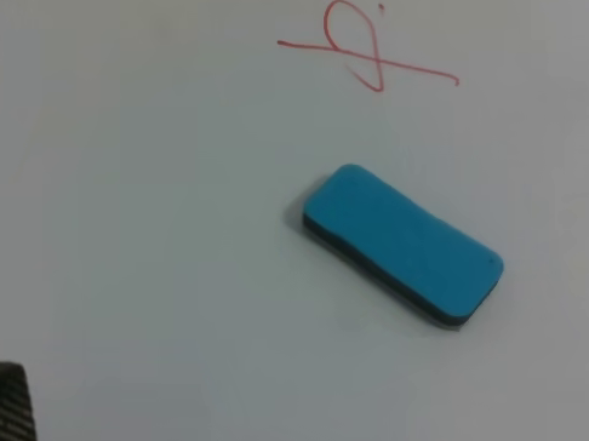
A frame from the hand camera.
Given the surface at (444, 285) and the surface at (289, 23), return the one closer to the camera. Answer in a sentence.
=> Of the surface at (444, 285) and the surface at (289, 23), the shallower in depth is the surface at (444, 285).
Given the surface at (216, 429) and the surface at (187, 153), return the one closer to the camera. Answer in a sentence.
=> Of the surface at (216, 429) and the surface at (187, 153), the shallower in depth is the surface at (216, 429).
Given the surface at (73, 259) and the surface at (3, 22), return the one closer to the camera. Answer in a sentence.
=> Of the surface at (73, 259) and the surface at (3, 22), the shallower in depth is the surface at (73, 259).
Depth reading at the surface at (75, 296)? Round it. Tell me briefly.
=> The surface at (75, 296) is at a depth of 40 centimetres.
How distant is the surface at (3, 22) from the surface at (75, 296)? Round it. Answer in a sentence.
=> Taking depth into account, the surface at (75, 296) and the surface at (3, 22) are 20 centimetres apart.
